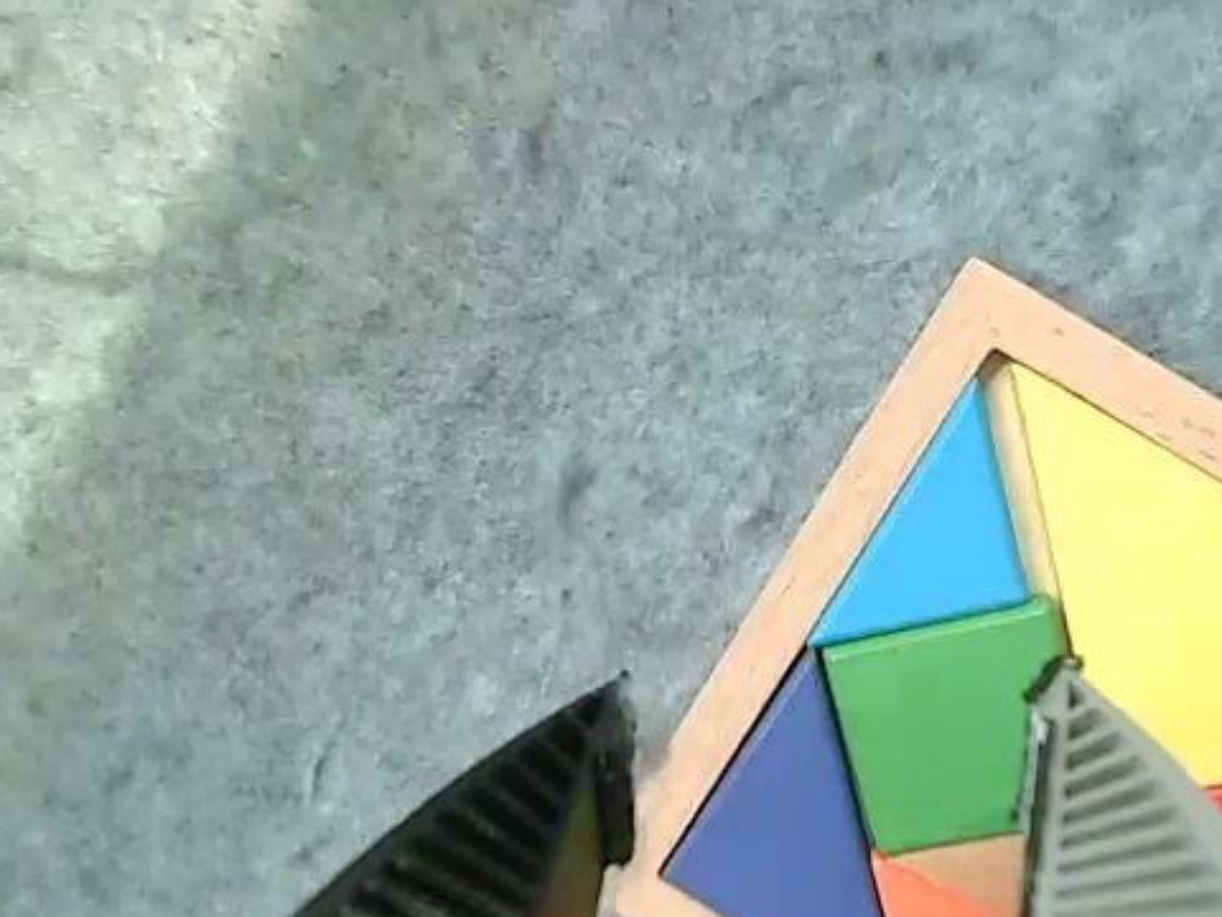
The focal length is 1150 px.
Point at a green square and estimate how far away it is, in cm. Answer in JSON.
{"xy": [940, 724], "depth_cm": 17.8}
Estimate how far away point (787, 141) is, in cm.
17.3
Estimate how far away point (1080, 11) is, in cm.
16.2
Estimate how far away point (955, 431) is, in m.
0.169
